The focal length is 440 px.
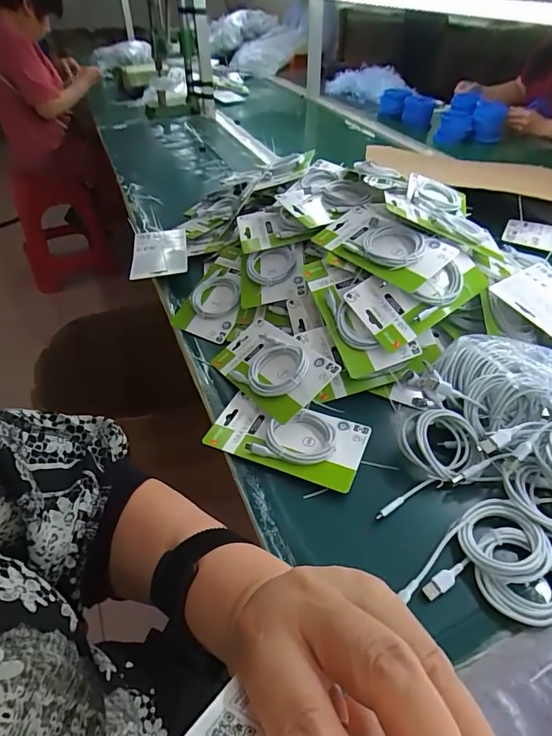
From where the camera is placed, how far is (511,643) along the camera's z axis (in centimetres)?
37.0

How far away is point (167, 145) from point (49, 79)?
0.70 m

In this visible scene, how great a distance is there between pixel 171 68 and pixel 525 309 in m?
2.11

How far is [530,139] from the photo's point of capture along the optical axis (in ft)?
4.67

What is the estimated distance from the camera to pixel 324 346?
0.58 metres

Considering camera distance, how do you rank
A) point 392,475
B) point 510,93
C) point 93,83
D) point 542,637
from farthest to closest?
point 93,83, point 510,93, point 392,475, point 542,637

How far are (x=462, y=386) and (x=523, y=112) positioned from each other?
4.120ft

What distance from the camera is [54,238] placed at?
2342mm

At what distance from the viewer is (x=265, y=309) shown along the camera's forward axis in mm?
665

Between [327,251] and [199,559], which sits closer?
[199,559]

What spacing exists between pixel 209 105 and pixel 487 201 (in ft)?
4.41

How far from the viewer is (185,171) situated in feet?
4.60

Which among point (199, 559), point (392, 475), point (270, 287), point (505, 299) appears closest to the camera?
point (199, 559)

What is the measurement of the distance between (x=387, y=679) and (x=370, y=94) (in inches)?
77.64

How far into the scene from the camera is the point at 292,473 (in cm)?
48.8

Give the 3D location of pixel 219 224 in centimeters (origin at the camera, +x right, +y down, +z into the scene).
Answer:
(-11.3, -28.7, 89.0)

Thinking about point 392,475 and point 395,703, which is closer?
point 395,703

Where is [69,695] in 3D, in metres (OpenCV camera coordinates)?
(-0.104, 0.165, 0.224)

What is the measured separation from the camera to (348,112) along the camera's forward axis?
5.597 ft

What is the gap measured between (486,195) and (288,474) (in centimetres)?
71.8

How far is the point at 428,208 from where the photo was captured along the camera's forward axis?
0.64m

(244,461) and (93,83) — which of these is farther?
(93,83)

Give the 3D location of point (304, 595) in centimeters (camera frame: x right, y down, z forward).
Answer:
(1.0, 8.2, 15.9)
